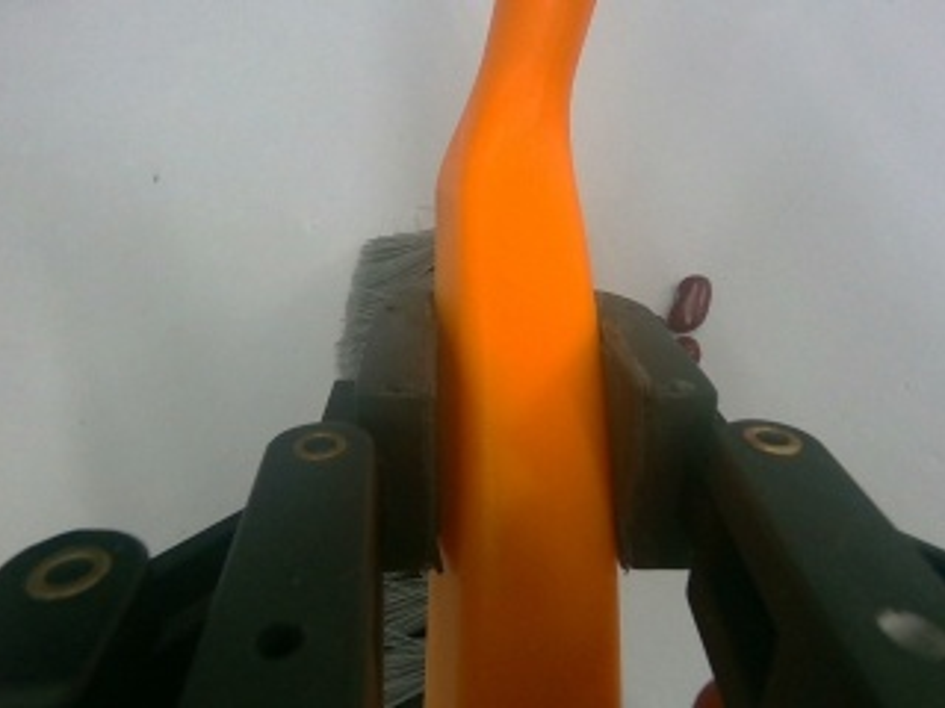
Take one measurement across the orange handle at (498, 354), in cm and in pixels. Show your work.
Actual size: about 2.3 cm
Edges: (438, 354), (598, 354)
Size in pixels = 598 - 438 = 160 px
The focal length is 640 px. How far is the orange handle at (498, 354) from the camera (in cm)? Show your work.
Depth = focal length * actual size / size in pixels = 640 * 2.3 / 160 = 9.2 cm
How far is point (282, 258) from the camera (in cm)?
16.2
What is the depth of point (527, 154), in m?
0.094
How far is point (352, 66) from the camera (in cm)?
18.2
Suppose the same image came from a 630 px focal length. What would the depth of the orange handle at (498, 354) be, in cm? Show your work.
Depth = focal length * actual size / size in pixels = 630 * 2.3 / 160 = 9.1 cm
